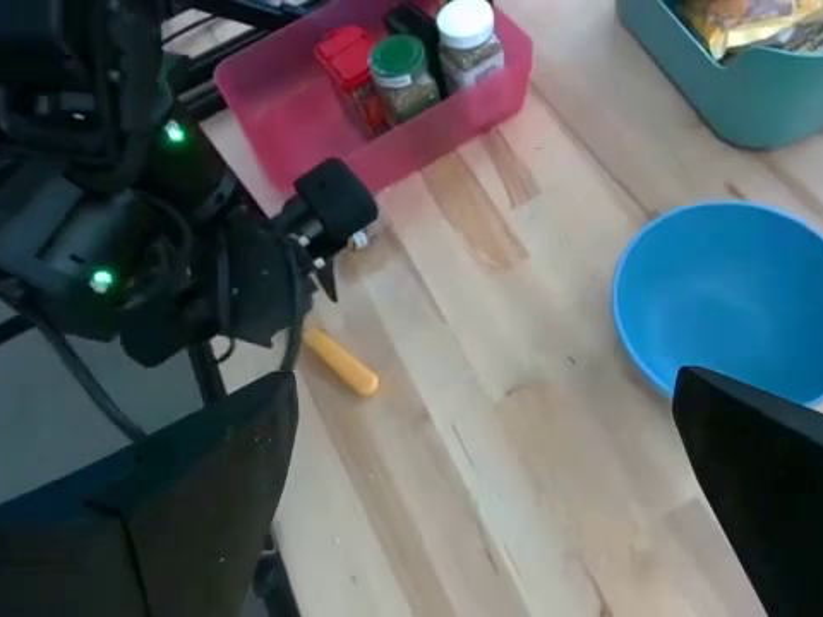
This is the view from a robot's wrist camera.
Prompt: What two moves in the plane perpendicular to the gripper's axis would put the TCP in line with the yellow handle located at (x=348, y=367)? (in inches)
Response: It's 3.5in to the left and 5.7in down in the gripper's frame.

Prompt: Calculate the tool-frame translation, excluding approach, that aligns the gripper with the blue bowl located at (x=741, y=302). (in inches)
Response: The alignment correction needed for the blue bowl located at (x=741, y=302) in the gripper frame is 8.1in to the right and 3.4in down.

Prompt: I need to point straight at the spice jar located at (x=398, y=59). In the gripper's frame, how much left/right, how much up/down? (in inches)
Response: The alignment correction needed for the spice jar located at (x=398, y=59) in the end effector's frame is 1.9in to the left and 3.2in up.

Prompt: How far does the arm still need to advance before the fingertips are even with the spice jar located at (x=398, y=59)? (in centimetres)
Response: Roughly 37.7cm ahead of the tips.

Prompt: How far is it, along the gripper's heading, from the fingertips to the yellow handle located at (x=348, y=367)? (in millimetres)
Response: 301mm along the approach axis.

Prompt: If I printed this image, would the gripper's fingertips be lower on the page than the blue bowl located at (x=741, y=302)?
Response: Yes.

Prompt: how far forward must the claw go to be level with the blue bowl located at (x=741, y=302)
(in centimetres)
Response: The blue bowl located at (x=741, y=302): 28.6cm.

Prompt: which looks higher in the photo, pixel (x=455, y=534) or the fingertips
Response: In the photo, the fingertips appear higher than pixel (x=455, y=534).

